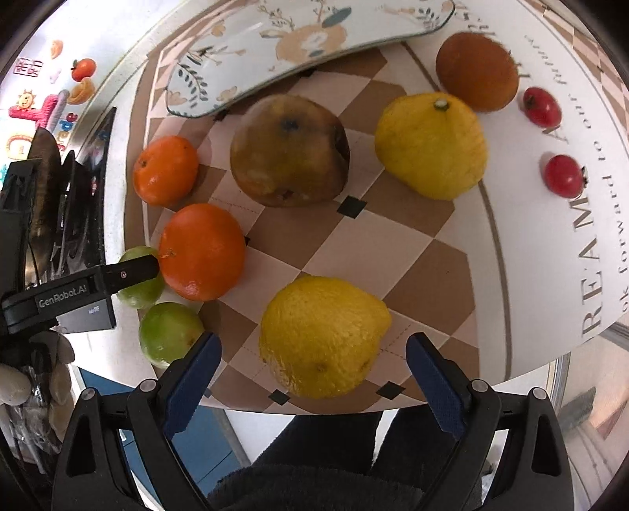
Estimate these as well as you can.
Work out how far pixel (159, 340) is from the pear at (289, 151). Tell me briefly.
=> Straight line: 154 mm.
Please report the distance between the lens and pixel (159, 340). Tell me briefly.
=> About 146 mm.
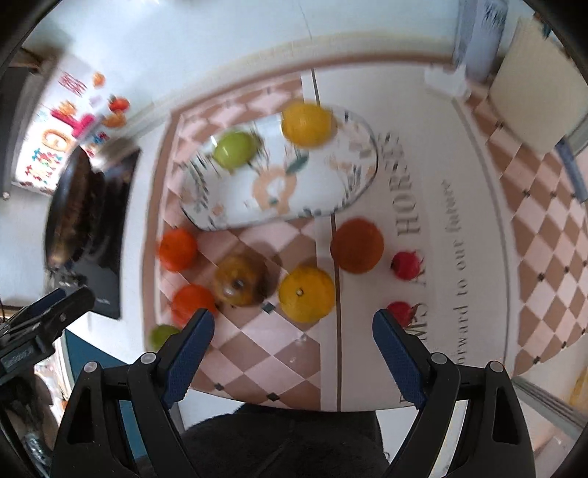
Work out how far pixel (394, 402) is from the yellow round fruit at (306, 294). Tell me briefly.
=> Straight line: 178 mm.
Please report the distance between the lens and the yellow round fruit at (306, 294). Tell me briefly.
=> About 202 mm.
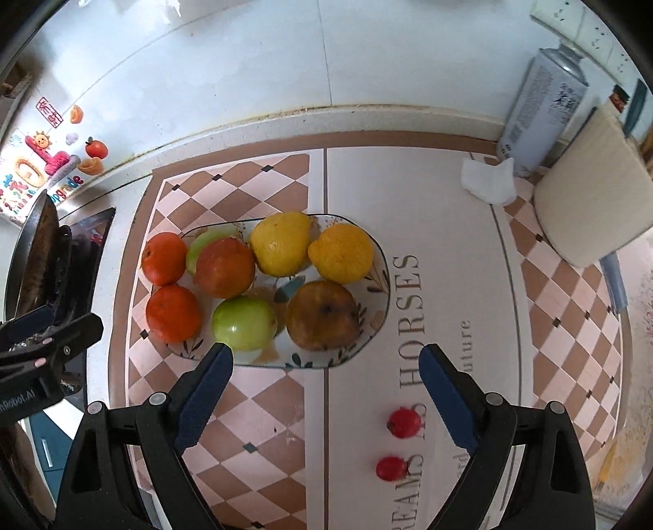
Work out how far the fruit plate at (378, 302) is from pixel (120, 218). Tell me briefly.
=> Straight line: 475 mm.
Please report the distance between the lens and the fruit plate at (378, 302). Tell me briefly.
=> About 236 mm.
